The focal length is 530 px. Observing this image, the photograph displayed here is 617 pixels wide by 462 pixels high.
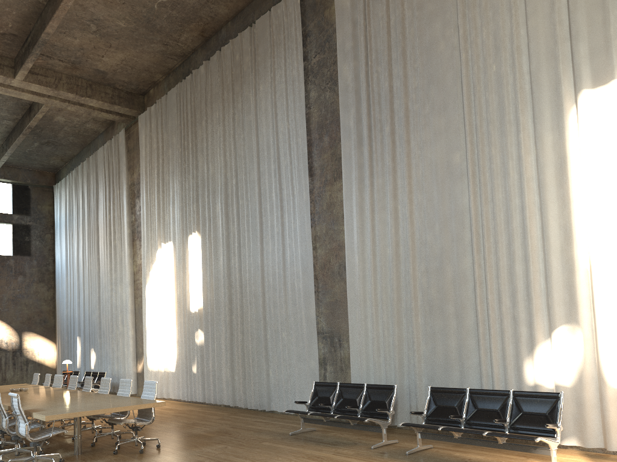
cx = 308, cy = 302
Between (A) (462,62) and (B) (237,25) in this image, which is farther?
(B) (237,25)

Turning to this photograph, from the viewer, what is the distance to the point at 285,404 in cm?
1079

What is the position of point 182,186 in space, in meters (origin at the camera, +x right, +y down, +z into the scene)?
(-3.38, -3.13, 14.23)

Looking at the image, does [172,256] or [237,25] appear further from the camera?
[172,256]

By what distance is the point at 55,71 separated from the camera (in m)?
14.8

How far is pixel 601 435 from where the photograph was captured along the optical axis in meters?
6.38

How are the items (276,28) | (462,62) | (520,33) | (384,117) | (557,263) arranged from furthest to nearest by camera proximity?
(276,28) → (384,117) → (462,62) → (520,33) → (557,263)

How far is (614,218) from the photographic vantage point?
6.26 metres

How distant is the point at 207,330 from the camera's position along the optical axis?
13.2m

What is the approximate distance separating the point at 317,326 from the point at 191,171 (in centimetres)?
613

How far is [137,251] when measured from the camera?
16771 mm

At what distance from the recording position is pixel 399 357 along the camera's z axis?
28.2ft

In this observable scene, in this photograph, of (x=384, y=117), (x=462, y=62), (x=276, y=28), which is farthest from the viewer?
(x=276, y=28)

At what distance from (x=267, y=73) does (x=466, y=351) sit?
7.47 m

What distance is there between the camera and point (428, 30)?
27.1 ft

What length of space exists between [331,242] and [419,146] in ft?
8.33

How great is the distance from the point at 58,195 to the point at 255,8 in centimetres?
1417

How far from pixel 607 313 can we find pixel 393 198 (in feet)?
12.2

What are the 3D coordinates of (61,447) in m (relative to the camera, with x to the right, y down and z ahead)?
(-3.97, 2.33, 8.52)

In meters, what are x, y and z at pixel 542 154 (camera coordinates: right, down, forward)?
(3.03, -1.92, 6.86)

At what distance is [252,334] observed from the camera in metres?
11.7

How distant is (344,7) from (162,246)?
318 inches

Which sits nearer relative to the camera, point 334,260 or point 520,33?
point 520,33
